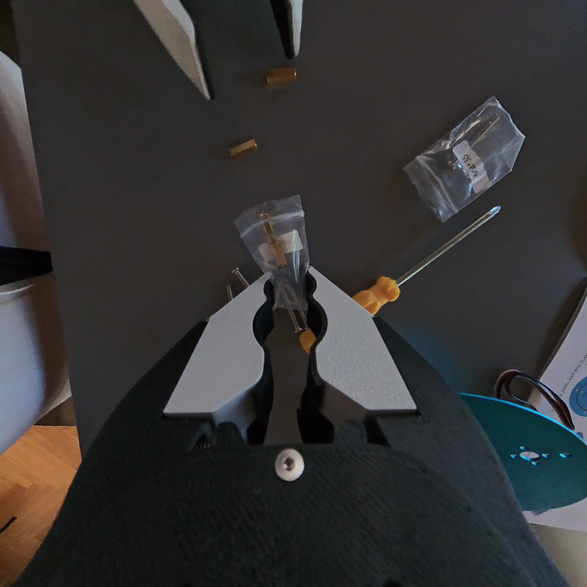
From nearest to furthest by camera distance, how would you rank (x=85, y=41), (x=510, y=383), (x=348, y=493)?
1. (x=348, y=493)
2. (x=85, y=41)
3. (x=510, y=383)

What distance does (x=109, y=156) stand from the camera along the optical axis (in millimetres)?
138

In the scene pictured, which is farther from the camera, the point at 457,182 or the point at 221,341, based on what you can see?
the point at 457,182

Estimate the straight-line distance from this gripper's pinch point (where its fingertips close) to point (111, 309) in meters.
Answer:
0.117

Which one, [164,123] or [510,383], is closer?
[164,123]

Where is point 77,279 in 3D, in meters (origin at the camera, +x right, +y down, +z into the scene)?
(-0.134, -0.009, 0.153)

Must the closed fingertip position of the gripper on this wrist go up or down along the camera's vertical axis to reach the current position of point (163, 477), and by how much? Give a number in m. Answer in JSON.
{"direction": "down", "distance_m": 0.049}

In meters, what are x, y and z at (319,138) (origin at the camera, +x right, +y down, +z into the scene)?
(0.015, -0.089, 0.140)

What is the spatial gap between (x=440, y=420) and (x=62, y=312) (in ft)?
0.683

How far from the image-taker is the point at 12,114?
0.549 ft

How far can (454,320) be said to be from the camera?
0.170 m

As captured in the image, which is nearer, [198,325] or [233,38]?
[198,325]

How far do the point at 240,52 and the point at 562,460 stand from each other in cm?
27.3

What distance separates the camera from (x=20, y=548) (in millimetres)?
1629

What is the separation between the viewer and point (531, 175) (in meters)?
0.150

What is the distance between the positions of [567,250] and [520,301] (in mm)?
42

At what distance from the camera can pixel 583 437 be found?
0.644 ft

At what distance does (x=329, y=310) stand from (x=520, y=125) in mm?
163

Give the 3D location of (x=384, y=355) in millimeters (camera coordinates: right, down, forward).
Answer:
(30, 20, 80)

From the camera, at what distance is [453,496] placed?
46 millimetres

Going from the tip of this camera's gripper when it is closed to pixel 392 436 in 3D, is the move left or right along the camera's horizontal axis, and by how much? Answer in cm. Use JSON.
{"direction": "right", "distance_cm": 2.5}

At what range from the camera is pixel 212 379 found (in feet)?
0.237

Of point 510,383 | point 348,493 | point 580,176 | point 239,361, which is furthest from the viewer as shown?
point 510,383

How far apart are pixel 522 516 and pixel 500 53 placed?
0.206 meters

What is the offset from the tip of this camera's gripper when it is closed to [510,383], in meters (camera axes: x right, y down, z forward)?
(0.164, 0.080, 0.031)

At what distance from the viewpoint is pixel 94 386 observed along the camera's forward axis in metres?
0.169

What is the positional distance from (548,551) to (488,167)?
0.341m
